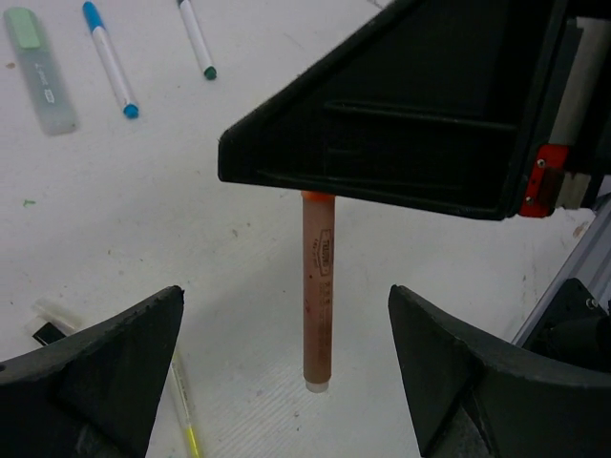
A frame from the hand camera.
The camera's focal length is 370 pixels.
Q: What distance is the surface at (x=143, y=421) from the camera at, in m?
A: 0.11 metres
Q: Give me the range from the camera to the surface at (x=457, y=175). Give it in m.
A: 0.10 metres
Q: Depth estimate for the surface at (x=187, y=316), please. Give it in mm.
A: 295 millimetres
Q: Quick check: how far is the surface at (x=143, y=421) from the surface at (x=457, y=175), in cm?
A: 12 centimetres
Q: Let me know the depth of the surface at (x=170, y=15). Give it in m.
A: 0.38 metres
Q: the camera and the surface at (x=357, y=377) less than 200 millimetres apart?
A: No
